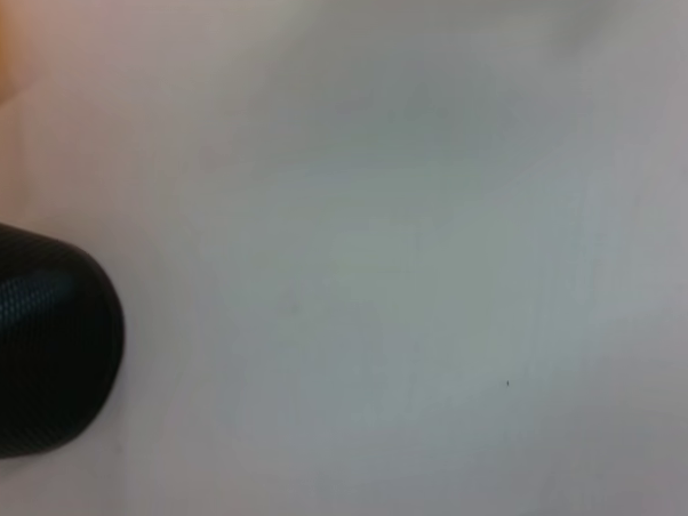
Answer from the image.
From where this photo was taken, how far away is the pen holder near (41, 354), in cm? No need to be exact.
about 20 cm
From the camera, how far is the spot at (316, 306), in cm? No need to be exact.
about 22 cm
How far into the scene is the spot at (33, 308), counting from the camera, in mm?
about 202 mm
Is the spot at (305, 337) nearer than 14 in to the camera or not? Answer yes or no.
yes
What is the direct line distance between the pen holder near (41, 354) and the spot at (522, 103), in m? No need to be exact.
about 0.16 m
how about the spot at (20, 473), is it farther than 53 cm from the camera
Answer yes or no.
no
